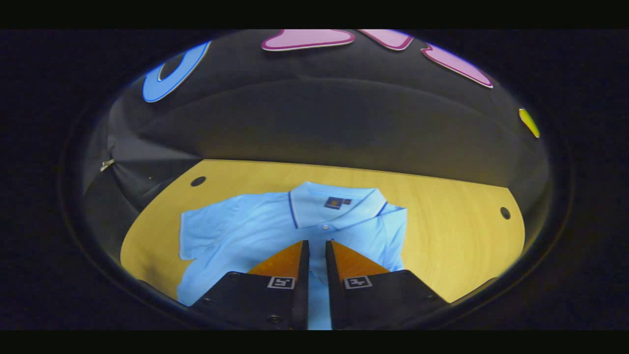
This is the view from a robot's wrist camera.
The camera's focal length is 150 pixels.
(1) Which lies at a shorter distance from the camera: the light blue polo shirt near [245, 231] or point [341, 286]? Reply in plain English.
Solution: Of the light blue polo shirt near [245, 231] and point [341, 286], the one in front from the camera's view is point [341, 286].
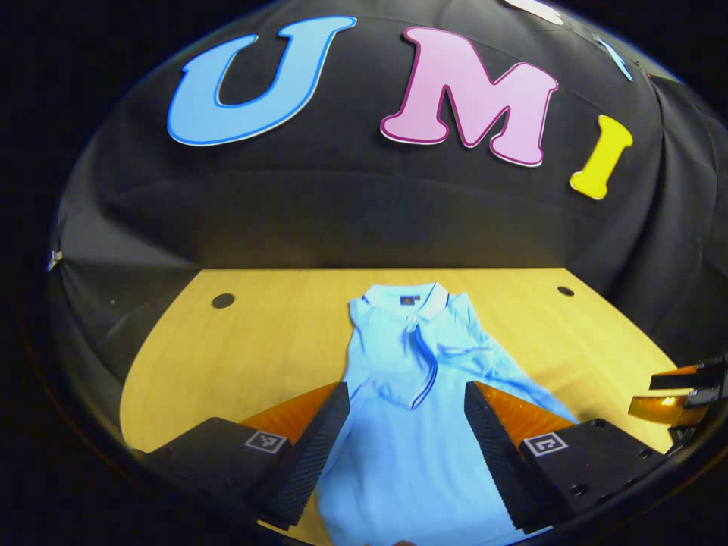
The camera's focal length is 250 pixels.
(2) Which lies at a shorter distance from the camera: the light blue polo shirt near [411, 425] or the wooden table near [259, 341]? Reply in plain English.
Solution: Of the light blue polo shirt near [411, 425] and the wooden table near [259, 341], the one in front from the camera's view is the light blue polo shirt.
